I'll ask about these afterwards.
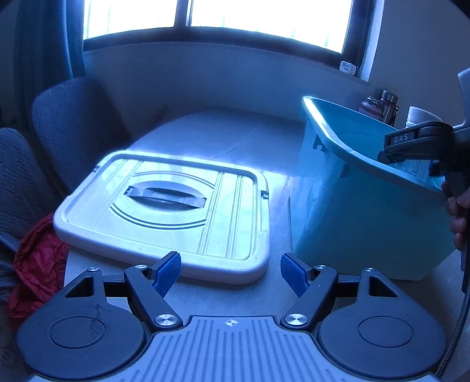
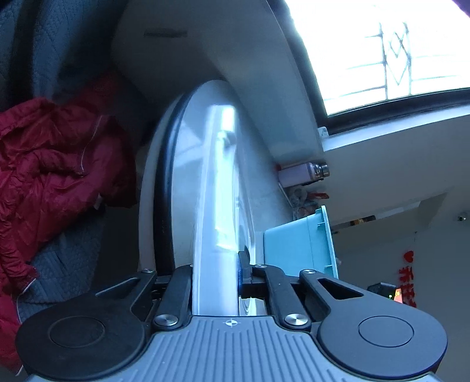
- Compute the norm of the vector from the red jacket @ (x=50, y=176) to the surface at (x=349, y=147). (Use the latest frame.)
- 110.2 centimetres
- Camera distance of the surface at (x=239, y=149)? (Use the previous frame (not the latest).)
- 50.1 centimetres
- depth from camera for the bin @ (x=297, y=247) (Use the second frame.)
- 50.5 centimetres
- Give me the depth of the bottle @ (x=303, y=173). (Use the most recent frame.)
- 91.4 centimetres
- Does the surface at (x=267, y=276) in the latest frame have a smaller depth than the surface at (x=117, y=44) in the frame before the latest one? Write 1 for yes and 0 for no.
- 1
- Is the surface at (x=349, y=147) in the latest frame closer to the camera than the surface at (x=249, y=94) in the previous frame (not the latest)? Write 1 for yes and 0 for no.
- 0
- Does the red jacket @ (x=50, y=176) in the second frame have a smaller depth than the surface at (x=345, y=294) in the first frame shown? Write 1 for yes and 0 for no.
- 0
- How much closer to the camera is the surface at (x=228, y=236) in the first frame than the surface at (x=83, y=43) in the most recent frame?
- 10.8 centimetres
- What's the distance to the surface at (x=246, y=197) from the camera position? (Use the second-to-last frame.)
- 34.6 centimetres
